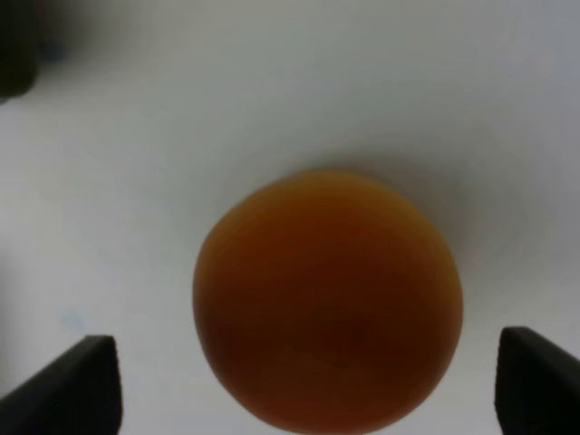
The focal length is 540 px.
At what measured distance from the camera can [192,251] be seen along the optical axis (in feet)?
0.572

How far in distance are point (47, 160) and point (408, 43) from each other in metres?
0.113

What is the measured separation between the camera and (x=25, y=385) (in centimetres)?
9.4

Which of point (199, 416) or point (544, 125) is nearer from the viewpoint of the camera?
point (544, 125)

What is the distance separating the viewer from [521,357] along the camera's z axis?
103mm

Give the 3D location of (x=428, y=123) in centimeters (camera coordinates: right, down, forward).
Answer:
(4.0, -2.8, 16.0)

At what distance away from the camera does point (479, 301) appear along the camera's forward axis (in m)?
0.173

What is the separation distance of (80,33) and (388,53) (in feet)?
0.290

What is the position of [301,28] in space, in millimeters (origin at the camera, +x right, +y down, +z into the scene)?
(3, -54, 155)

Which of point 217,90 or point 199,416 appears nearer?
point 217,90

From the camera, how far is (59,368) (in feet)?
0.330

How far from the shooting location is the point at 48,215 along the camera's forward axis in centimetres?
17.4

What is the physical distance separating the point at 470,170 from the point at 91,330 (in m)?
0.132

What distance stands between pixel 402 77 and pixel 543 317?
0.087 metres

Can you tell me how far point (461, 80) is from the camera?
0.156 meters

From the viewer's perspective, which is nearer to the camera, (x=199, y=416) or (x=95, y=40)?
(x=95, y=40)

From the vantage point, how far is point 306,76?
0.158 metres
